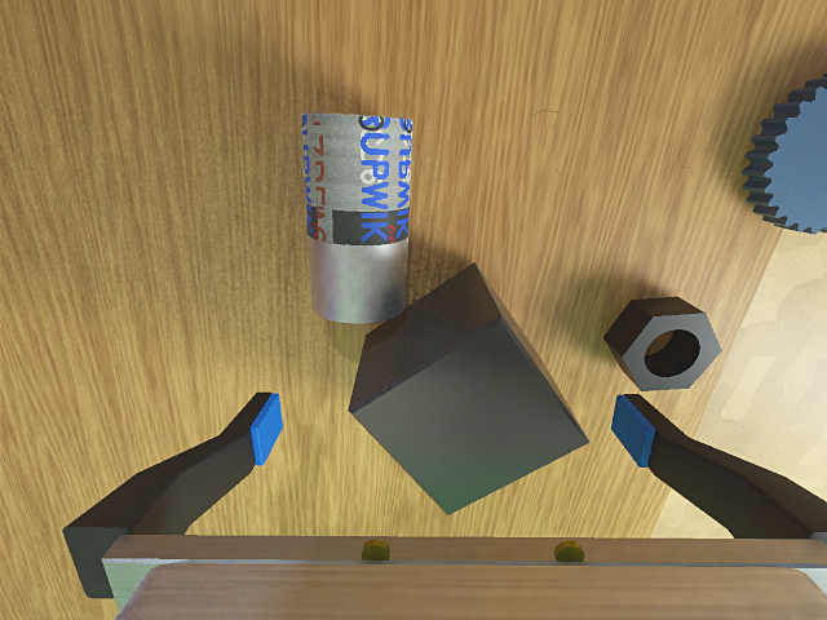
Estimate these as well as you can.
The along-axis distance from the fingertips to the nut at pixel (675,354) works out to 0.036 m.
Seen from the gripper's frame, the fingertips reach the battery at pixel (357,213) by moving 0.027 m to the left, 0.062 m up and 0.006 m forward.
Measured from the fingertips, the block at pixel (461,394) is 0.017 m away.
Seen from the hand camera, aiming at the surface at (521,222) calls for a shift up.
